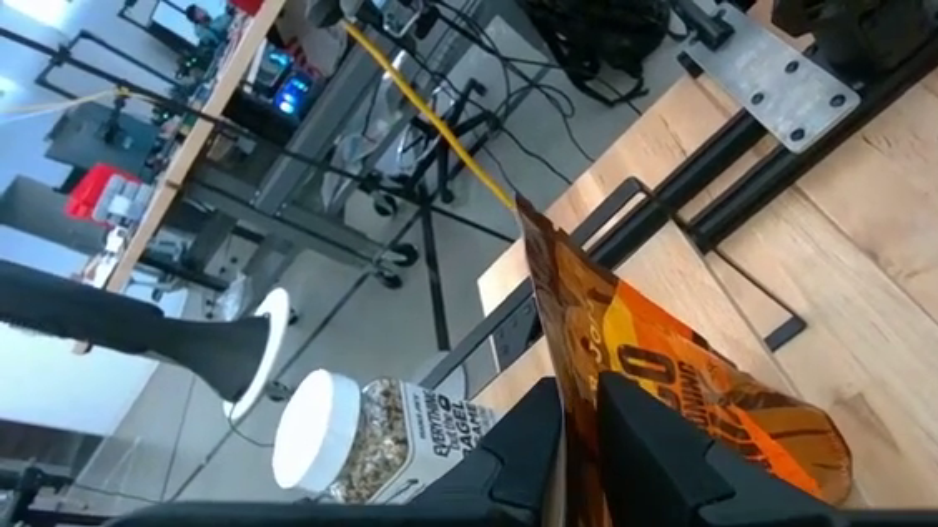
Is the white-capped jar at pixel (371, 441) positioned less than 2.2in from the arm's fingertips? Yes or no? No
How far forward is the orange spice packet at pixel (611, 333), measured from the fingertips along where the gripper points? About 0.012m
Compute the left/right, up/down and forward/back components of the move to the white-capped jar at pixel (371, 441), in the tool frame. Left 0.070m / down 0.058m / forward 0.070m
